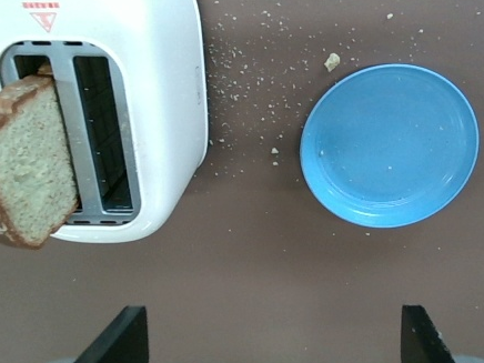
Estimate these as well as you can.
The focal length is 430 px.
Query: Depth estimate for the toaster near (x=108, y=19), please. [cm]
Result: 28.8 cm
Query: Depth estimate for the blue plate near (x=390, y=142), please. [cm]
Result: 49.4 cm
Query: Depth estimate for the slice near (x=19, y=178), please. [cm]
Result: 27.9 cm
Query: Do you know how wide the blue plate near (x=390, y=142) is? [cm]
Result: 19.6 cm
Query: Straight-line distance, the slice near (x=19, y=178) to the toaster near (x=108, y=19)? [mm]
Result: 120 mm
